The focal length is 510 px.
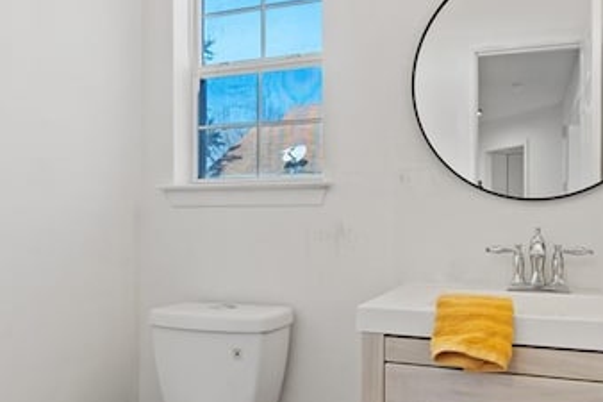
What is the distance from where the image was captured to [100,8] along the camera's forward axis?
1904 mm

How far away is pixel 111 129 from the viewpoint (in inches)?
75.8

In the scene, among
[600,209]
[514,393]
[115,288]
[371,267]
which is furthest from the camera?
[115,288]

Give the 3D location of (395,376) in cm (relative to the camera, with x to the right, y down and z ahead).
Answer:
(21, 38, 108)

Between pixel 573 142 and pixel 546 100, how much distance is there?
145 mm

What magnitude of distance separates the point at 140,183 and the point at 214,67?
52 cm

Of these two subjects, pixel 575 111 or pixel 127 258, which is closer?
pixel 575 111

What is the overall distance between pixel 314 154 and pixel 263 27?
534 millimetres

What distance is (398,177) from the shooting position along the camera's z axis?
159 centimetres

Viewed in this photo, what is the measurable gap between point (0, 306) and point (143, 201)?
0.62 m

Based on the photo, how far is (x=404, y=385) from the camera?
107 centimetres

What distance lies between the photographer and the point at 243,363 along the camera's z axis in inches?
61.1

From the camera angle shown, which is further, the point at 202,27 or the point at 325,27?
the point at 202,27

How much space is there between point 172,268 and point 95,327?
314mm

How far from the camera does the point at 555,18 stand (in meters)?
1.42

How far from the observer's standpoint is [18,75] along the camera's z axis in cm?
162

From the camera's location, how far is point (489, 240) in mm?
1460

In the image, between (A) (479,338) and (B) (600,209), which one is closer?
(A) (479,338)

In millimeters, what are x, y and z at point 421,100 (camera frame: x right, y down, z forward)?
(377, -303, 1560)

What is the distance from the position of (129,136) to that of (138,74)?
24 cm

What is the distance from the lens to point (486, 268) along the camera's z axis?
57.5 inches

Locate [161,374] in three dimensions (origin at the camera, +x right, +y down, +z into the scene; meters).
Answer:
(-0.43, 0.55, 1.65)

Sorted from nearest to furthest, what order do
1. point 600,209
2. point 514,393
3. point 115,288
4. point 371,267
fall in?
point 514,393 < point 600,209 < point 371,267 < point 115,288
